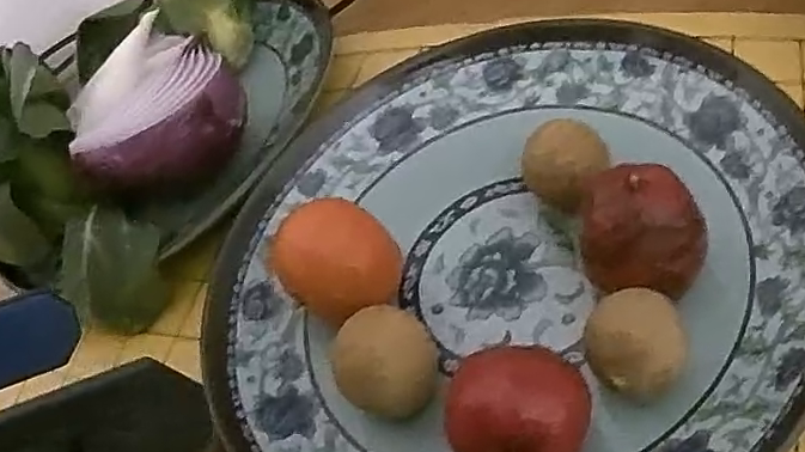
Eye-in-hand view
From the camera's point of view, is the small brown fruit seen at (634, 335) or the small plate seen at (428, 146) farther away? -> the small plate
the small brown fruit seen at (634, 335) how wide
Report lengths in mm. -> 22 mm
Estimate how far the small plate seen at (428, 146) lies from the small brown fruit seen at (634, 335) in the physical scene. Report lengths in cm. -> 11.0 cm
